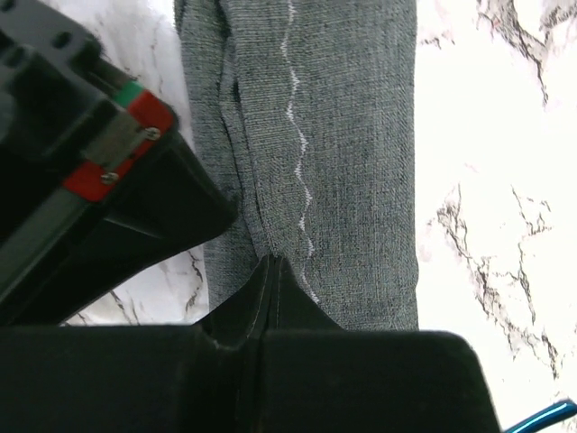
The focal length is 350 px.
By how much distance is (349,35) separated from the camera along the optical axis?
141 millimetres

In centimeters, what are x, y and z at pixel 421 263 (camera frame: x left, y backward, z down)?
(-6.4, -17.3, 2.1)

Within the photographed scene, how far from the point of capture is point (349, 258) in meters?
0.16

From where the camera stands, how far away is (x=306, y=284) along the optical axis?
0.534ft

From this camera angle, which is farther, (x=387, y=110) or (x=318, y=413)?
(x=387, y=110)

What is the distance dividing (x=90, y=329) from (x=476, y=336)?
0.655ft

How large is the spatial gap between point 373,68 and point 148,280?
0.14m

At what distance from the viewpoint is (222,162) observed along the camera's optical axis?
15.1 centimetres

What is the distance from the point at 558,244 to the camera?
0.18m

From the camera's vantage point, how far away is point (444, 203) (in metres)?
0.17

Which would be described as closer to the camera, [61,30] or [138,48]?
[61,30]

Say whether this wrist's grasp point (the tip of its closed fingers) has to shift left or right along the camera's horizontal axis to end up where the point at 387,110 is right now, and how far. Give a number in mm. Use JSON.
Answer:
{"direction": "right", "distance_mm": 47}

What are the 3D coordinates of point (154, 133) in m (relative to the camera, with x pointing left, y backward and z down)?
(0.023, -0.060, -0.015)

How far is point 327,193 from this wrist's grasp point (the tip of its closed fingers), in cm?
3.8

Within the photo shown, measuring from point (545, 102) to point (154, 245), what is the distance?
177 millimetres

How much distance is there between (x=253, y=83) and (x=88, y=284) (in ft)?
0.31

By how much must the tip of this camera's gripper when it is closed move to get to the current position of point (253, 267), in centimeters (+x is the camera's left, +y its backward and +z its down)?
(1.1, -1.2, 0.3)

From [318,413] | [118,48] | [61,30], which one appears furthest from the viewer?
[118,48]

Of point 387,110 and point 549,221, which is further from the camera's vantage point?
point 549,221

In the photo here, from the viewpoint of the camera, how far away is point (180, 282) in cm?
16.6

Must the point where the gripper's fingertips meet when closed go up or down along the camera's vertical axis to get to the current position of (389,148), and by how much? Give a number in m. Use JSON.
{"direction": "up", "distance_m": 0.050}

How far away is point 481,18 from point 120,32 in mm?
149

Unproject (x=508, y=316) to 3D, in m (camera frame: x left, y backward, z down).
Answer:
(-0.115, -0.185, 0.050)

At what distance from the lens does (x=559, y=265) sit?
180 mm

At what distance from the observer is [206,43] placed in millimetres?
139

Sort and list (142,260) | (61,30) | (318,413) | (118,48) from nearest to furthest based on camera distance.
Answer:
(318,413) < (61,30) < (142,260) < (118,48)
